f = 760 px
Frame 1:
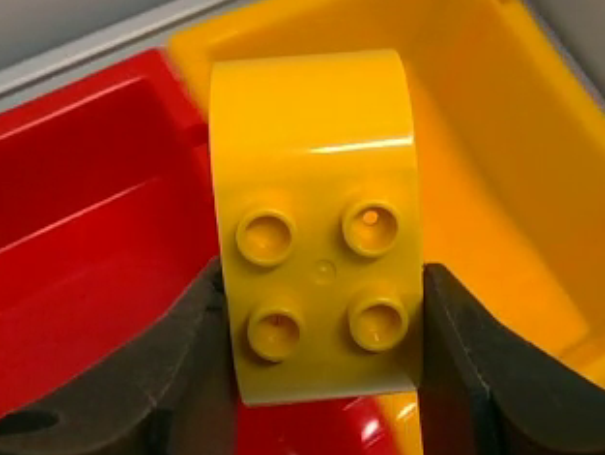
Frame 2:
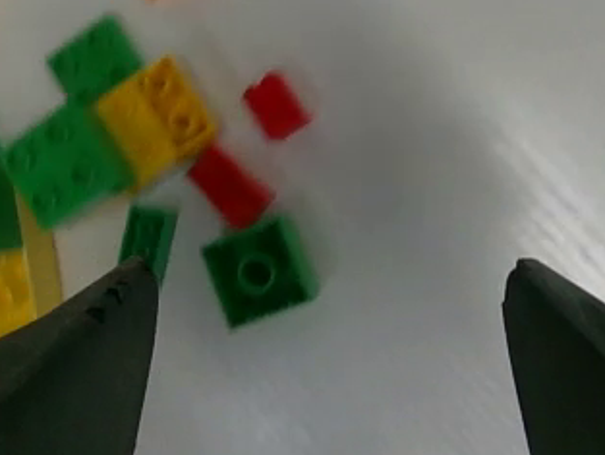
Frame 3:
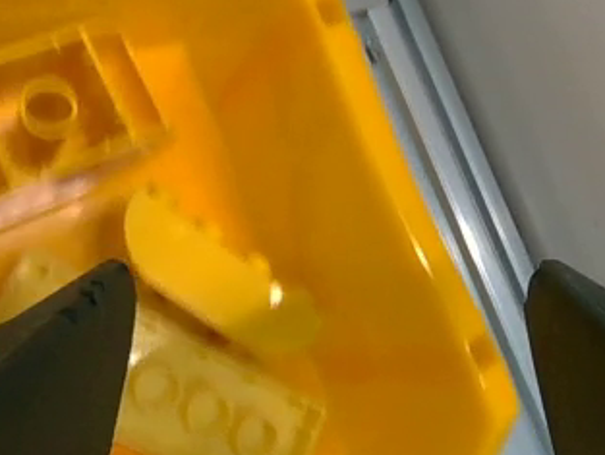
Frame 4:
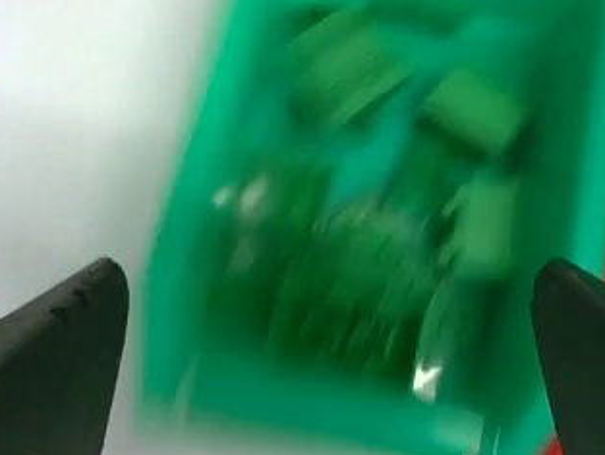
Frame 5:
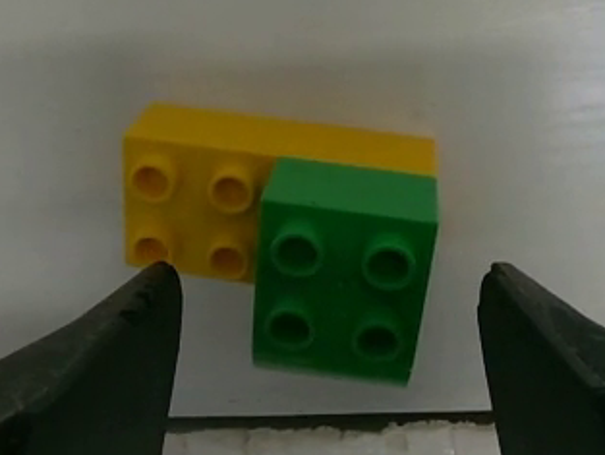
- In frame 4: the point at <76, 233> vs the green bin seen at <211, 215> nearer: the green bin seen at <211, 215>
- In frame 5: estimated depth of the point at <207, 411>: 19.1 cm
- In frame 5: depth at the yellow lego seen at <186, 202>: 14.9 cm
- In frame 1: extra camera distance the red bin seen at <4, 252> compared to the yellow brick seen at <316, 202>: 17.4 cm
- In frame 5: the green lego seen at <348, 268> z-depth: 13.6 cm
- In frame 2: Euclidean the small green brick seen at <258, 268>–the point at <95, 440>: 15.7 cm
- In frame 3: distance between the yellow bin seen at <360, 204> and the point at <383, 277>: 2.0 cm
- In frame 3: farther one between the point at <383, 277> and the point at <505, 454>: the point at <505, 454>
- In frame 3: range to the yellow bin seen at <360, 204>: 19.5 cm
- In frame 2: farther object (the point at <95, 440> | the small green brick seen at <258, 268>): the small green brick seen at <258, 268>
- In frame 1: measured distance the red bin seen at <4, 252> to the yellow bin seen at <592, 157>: 21.7 cm
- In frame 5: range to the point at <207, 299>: 17.7 cm
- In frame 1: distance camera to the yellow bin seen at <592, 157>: 25.6 cm
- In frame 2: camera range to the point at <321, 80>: 27.7 cm
